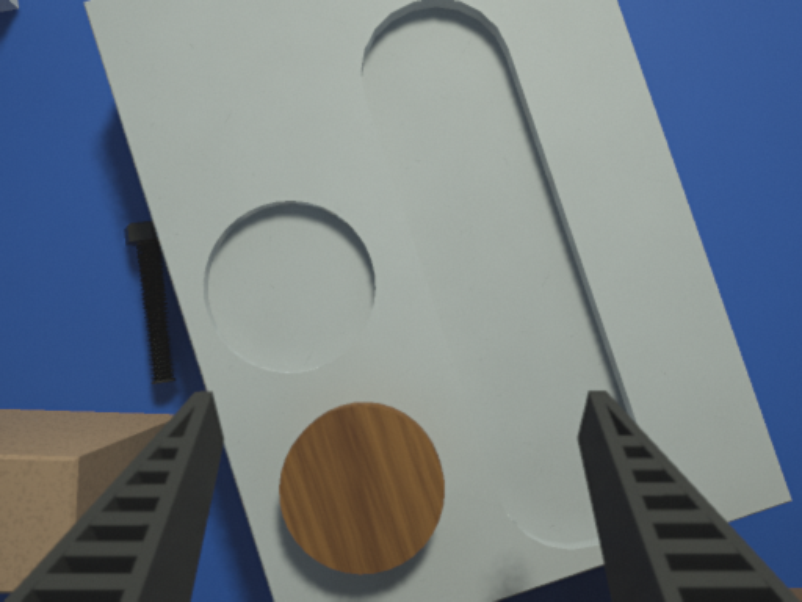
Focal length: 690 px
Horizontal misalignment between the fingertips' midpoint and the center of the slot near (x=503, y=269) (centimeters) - 4cm
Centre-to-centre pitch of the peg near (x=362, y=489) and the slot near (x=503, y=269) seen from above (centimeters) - 7cm
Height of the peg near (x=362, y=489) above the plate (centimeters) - 1cm
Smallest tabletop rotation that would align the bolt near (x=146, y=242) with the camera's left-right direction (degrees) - 83°
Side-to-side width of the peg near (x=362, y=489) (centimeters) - 4cm
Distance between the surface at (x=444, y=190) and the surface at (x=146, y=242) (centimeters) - 10cm
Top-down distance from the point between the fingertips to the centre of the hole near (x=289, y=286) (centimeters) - 4cm
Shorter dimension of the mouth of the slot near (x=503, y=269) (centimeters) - 4cm
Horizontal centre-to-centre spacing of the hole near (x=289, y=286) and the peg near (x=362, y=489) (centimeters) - 6cm
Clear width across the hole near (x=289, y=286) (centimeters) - 5cm
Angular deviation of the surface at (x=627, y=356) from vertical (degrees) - 90°
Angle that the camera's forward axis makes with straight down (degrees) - 2°
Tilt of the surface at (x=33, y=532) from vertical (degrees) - 90°
